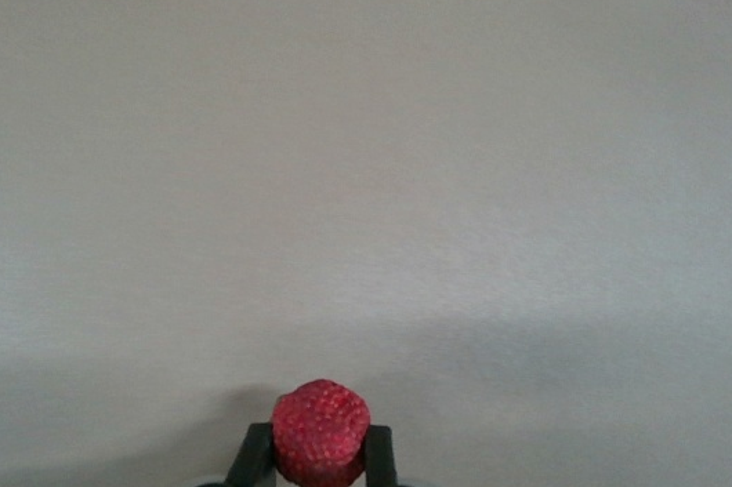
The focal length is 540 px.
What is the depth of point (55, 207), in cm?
18.7
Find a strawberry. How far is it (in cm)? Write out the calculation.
Position in the image: (322, 420)
Edge pixels: (274, 435), (365, 435)
Apparent size = 365 − 274 = 91 px
Real size ≈ 2.5 cm
Depth = focal length × real size / apparent size = 540 × 2.5 / 91 = 14.8 cm
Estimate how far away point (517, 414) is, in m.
0.218
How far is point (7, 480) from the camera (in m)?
0.172
